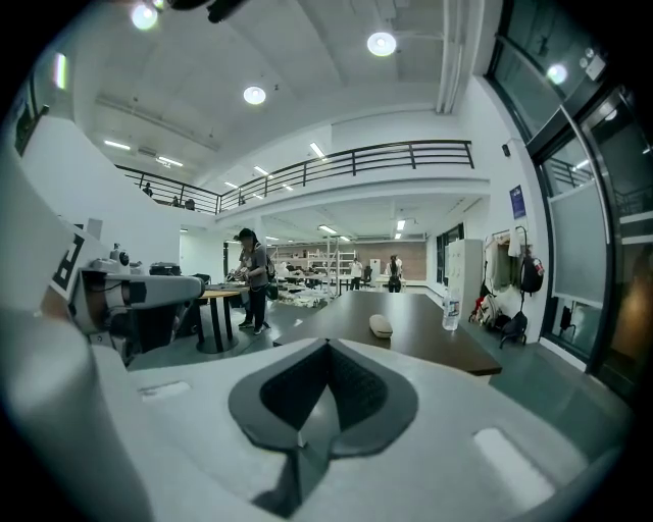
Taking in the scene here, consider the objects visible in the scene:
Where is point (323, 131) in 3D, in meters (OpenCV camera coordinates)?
(-0.142, -4.340, 4.216)

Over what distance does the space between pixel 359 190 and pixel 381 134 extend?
5.706ft

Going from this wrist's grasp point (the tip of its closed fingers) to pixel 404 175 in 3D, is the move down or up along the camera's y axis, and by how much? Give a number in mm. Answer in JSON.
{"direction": "up", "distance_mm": 1708}

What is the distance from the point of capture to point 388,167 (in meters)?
2.941

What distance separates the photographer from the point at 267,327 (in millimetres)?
2390

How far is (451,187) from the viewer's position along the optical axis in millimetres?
2294

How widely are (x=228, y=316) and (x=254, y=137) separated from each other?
5.286 meters

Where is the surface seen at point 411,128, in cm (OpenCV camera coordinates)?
(197.3, -314.3, 270.9)

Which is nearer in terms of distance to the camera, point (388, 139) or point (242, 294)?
point (242, 294)

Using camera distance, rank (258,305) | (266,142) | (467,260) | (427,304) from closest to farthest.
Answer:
(427,304), (258,305), (467,260), (266,142)

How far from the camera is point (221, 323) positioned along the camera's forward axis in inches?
92.51

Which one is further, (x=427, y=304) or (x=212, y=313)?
(x=212, y=313)

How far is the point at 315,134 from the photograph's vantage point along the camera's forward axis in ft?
14.224

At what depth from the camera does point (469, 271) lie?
253.5cm

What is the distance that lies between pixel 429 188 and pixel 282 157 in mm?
5545

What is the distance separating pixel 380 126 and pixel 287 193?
2883 millimetres

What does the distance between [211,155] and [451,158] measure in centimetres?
776.6

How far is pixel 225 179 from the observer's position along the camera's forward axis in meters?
6.424

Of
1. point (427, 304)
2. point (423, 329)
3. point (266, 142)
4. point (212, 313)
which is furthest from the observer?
point (266, 142)

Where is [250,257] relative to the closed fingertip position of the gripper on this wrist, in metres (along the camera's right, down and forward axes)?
(-1.064, -0.111, 1.885)

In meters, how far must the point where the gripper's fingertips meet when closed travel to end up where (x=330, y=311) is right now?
0.900

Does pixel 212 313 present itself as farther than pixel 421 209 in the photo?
No

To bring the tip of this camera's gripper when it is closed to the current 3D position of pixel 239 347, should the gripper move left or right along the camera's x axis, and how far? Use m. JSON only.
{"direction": "left", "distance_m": 1.163}

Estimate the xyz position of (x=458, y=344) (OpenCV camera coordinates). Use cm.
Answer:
(52.3, 33.2, 46.5)

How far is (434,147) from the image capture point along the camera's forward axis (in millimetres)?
2514

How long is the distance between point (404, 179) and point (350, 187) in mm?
1096

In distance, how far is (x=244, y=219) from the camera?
4.228 metres
